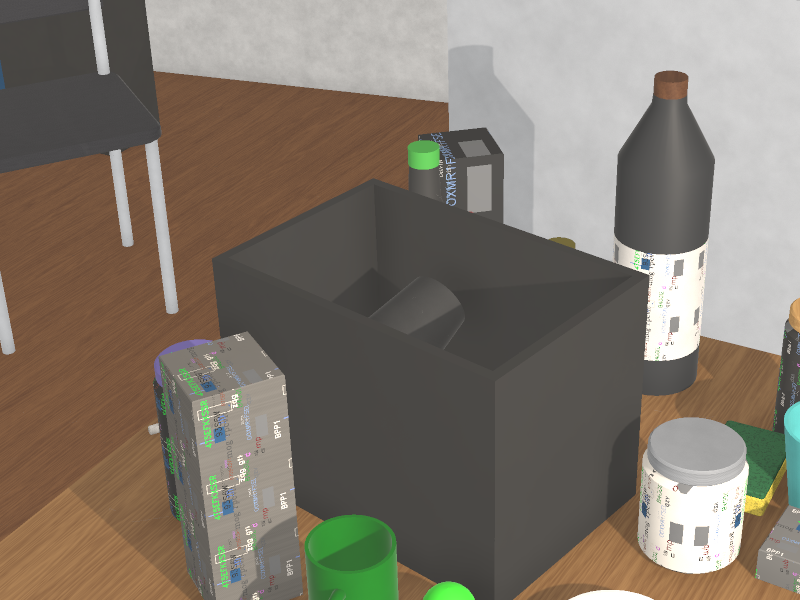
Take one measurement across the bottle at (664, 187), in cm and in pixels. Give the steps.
Real size ≈ 31.7 cm
Opposite edges: (654, 395), (670, 71)
Size in pixels = √((670 - 654)² + (395 - 71)²) = 324 px
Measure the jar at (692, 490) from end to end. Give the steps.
Real size ≈ 12.6 cm
Opposite edges: (687, 573), (698, 418)
Size in pixels = √((698 - 687)² + (573 - 418)²) = 155 px
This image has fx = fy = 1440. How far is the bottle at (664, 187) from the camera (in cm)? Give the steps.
Distance from the camera = focal length × real size / size in pixels = 1440 × 31.7 / 324 = 140.9 cm
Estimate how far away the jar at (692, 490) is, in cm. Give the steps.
Distance from the camera = focal length × real size / size in pixels = 1440 × 12.6 / 155 = 117.1 cm
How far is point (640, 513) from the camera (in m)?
1.180
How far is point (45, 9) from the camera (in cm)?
329.3
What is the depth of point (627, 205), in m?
1.315
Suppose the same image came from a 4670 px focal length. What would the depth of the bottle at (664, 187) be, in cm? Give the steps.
Distance from the camera = focal length × real size / size in pixels = 4670 × 31.7 / 324 = 456.9 cm
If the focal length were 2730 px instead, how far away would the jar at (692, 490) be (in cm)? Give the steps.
Distance from the camera = focal length × real size / size in pixels = 2730 × 12.6 / 155 = 221.9 cm
